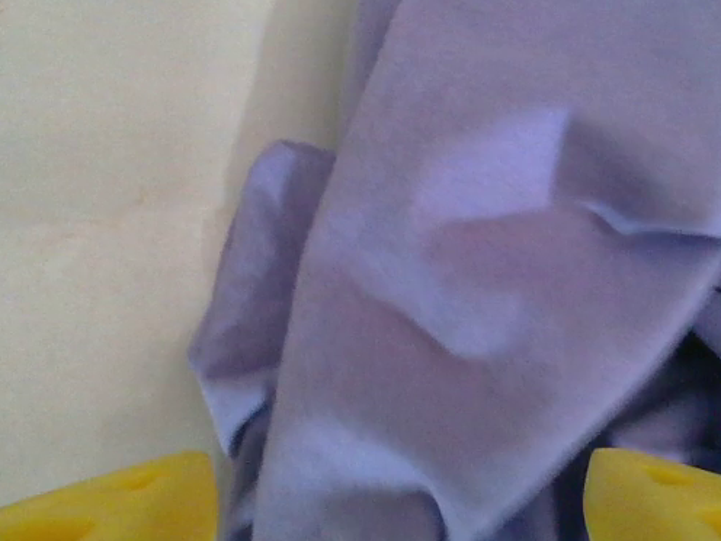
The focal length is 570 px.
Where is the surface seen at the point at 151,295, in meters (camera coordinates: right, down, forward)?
(-0.058, 0.007, 0.163)

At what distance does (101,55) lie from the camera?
0.168 metres

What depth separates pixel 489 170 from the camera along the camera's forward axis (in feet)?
0.391

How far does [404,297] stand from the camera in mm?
121

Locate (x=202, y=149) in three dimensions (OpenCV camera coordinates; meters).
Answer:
(-0.047, -0.036, 0.172)

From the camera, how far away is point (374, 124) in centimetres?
12.2

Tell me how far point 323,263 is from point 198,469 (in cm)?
4.9

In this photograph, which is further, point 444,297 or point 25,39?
point 25,39

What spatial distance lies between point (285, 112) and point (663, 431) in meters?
0.139

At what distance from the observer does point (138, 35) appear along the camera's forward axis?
17.2 cm

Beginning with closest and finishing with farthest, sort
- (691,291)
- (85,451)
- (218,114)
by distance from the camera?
(691,291) < (85,451) < (218,114)

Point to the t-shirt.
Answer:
(537,239)

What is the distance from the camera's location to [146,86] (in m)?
0.170

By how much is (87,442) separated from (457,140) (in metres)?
0.122

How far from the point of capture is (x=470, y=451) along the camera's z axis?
0.113 meters

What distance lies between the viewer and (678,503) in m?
0.069

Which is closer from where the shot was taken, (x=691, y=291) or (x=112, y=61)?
(x=691, y=291)
